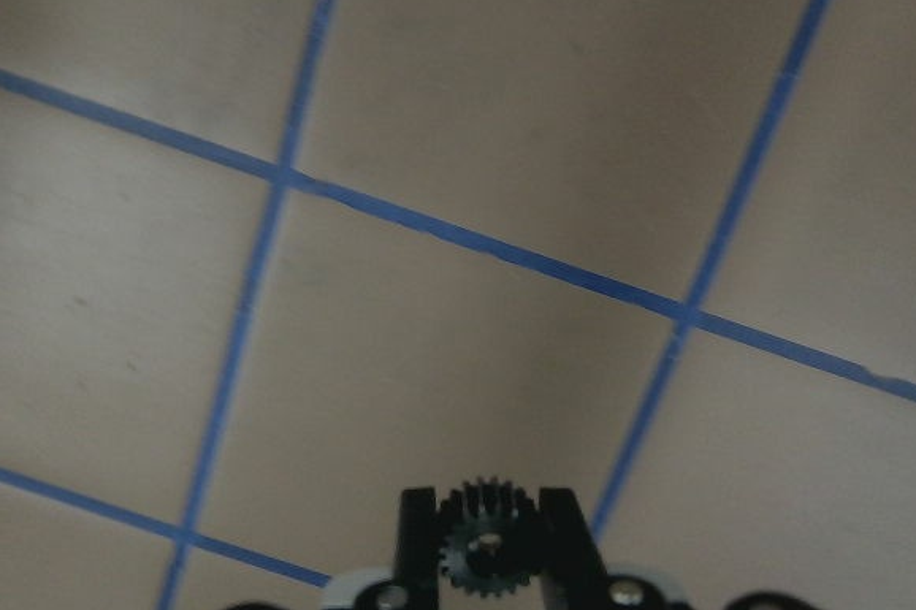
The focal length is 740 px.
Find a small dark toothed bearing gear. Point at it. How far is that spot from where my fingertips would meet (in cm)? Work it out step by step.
Where the fingertips would meet: pixel (486, 534), depth ≈ 16.0 cm
Small dark toothed bearing gear: pixel (490, 518), depth ≈ 14.1 cm
Ahead = object depth - fingertip depth = 14.1 - 16.0 = -1.9 cm
Right of the fingertips ≈ -0.1 cm
Down from the fingertips ≈ -1.0 cm
Total distance = √(ahead² + right² + down²) = √((-1.9)² + (-0.1)² + (-1.0)²) = 2.1 cm
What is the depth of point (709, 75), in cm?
38.3
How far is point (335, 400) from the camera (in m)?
0.438
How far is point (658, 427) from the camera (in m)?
0.433
